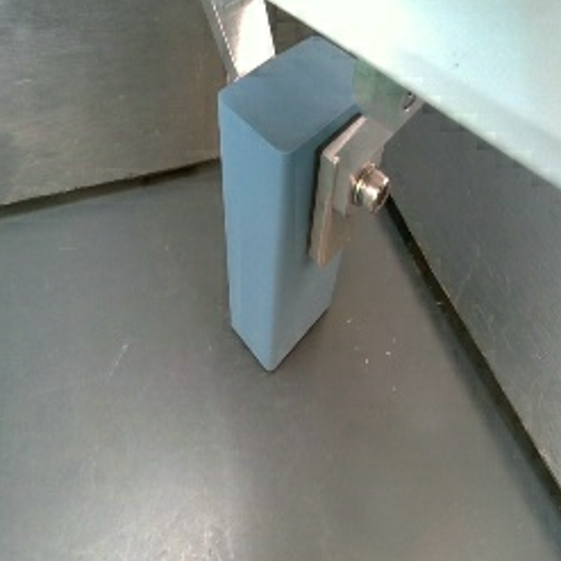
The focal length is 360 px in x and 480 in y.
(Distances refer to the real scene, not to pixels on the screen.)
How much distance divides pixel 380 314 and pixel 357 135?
10.1cm

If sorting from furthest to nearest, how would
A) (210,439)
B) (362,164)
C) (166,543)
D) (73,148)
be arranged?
(73,148), (210,439), (166,543), (362,164)

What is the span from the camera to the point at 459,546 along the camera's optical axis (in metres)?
0.153

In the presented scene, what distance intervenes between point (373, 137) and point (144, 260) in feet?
0.468

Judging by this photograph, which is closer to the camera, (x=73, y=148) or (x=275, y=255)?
(x=275, y=255)

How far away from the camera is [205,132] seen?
0.776ft

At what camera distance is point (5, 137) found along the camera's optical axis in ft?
0.665

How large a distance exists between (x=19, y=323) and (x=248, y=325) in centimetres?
12.2

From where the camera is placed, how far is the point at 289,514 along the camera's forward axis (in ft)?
0.501

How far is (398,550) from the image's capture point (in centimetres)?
15.0

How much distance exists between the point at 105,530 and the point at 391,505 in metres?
0.122

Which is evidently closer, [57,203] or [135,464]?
[135,464]

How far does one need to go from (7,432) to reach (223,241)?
0.424 feet

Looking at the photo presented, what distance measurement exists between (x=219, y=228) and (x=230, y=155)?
9.6 cm

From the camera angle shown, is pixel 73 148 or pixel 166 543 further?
pixel 73 148

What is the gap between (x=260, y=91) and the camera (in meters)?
0.126

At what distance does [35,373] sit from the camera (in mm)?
171

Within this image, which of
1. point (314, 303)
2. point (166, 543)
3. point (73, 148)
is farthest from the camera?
point (73, 148)

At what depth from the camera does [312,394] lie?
0.179m

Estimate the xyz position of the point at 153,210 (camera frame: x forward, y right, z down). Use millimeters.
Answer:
(226, -82, -34)

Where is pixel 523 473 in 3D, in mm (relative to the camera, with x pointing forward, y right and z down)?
(169, 114, 68)

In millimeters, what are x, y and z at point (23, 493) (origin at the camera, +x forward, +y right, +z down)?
(147, -109, 68)

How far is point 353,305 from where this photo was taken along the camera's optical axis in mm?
205
